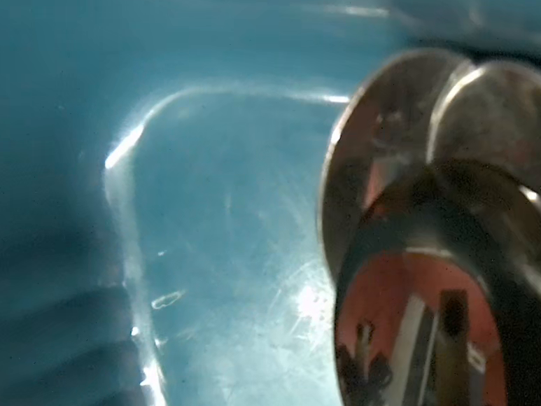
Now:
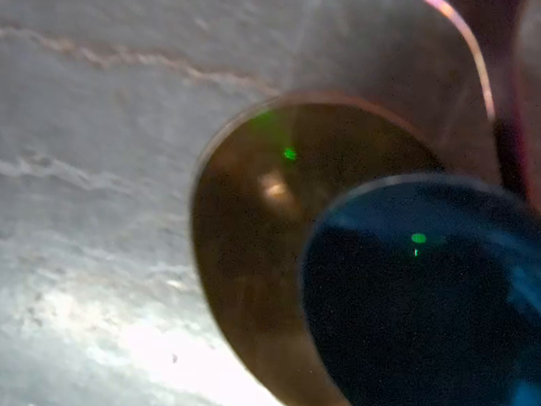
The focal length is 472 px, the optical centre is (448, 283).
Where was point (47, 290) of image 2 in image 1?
out of view
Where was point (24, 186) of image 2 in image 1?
out of view
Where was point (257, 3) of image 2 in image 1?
out of view
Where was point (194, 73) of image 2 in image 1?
out of view
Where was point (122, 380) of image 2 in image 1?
out of view
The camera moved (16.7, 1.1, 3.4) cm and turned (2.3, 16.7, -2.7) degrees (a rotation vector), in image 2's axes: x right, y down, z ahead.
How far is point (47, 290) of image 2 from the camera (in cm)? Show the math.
In image 1: out of view, so can't triangulate
Depth ~ 8.1 cm
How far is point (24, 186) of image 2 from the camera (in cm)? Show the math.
In image 1: out of view, so can't triangulate
Depth ~ 7.5 cm
